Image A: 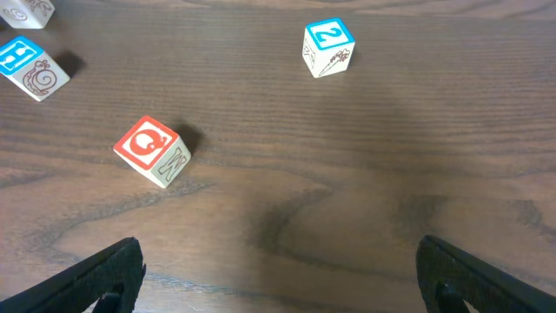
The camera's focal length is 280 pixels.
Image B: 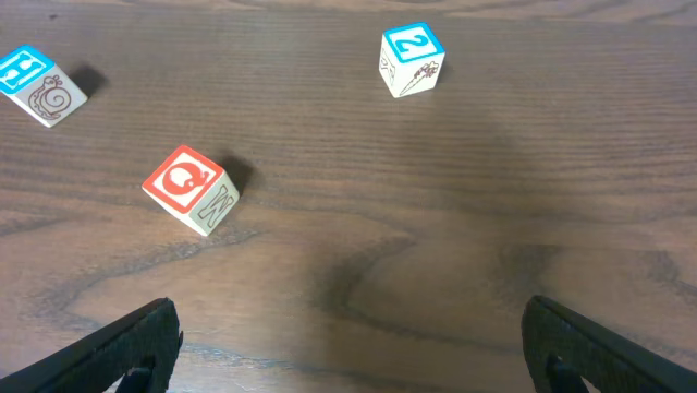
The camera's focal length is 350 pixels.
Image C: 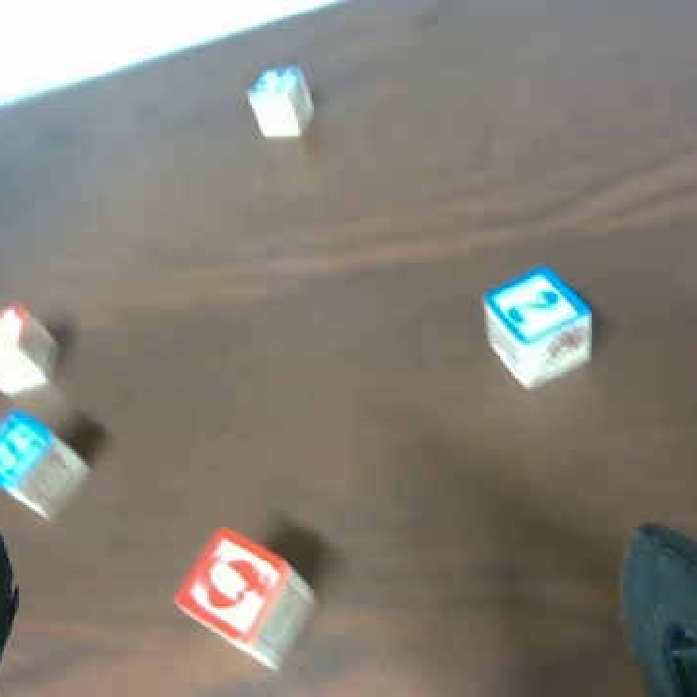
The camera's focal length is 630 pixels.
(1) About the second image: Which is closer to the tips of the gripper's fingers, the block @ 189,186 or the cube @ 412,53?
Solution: block
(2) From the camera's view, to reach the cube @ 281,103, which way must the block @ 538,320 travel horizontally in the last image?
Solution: left
